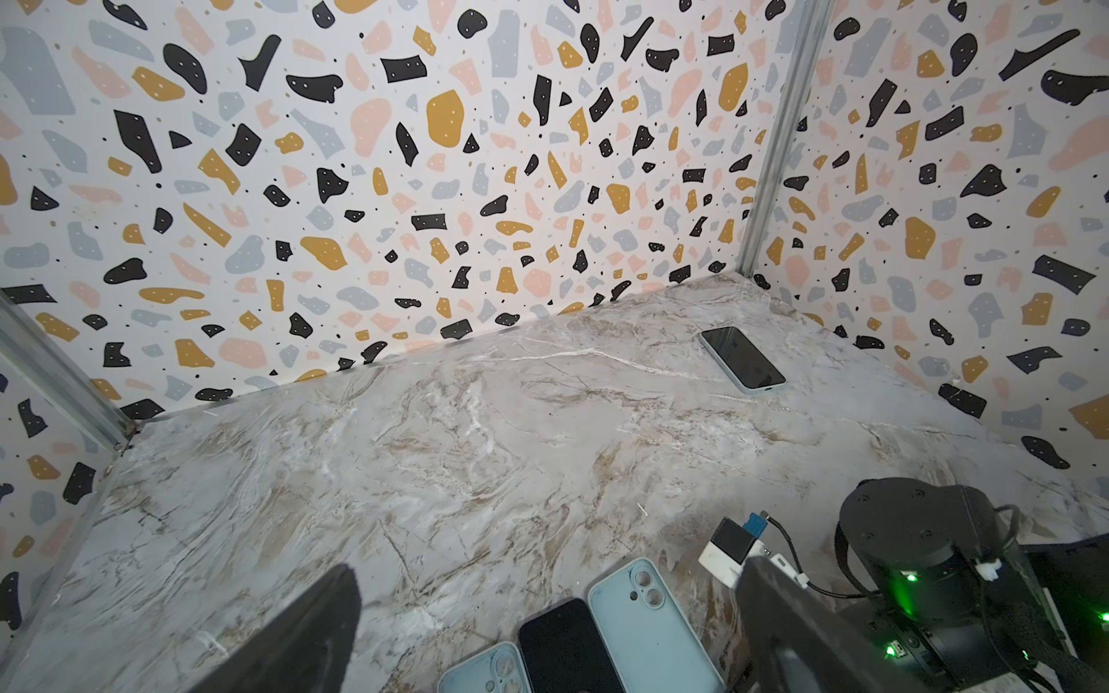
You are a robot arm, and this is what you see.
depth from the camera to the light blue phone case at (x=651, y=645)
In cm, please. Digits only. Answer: 35.6
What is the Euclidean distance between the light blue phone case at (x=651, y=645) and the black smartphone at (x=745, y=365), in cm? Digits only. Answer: 42.2
